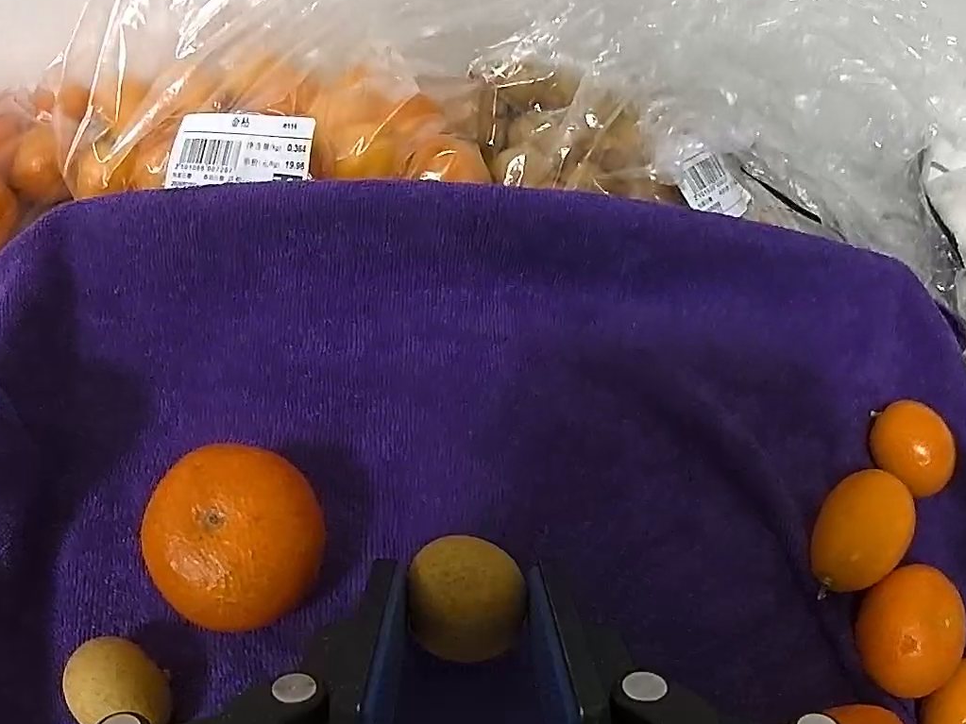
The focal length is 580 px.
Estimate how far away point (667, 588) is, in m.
0.143
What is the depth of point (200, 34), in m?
0.170
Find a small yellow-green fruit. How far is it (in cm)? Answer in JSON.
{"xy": [465, 598], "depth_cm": 11.3}
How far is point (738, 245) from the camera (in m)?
0.176
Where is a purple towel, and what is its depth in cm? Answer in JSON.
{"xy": [475, 361], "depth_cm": 17.0}
